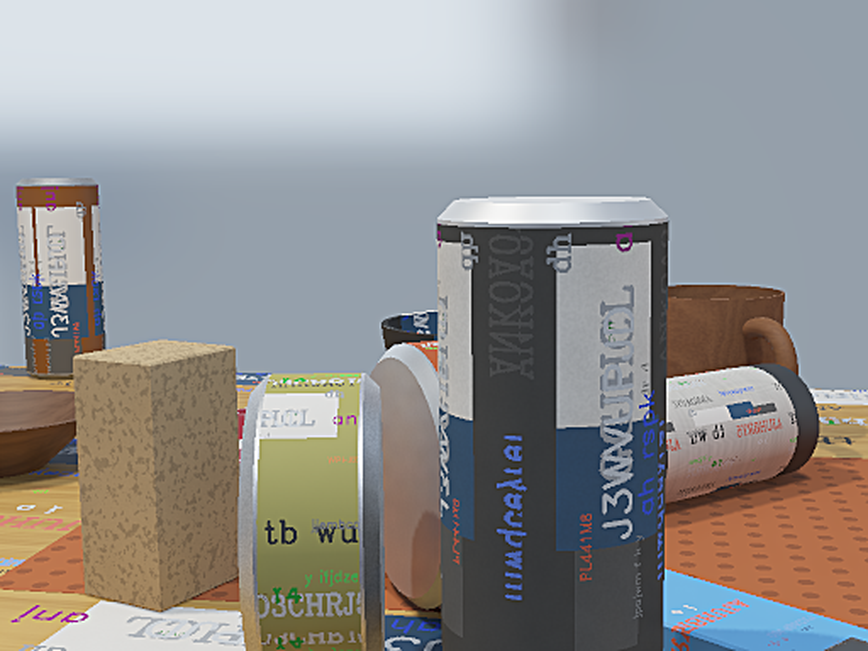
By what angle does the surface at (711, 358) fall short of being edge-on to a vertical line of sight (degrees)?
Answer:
4°
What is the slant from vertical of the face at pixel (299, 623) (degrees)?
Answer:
16°
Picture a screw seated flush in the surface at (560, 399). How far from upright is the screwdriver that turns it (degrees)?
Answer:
90°
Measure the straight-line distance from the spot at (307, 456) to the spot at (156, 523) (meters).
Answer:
0.10 metres
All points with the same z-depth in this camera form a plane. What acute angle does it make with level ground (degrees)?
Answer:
82°
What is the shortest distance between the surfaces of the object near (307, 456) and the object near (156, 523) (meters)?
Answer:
0.04 metres
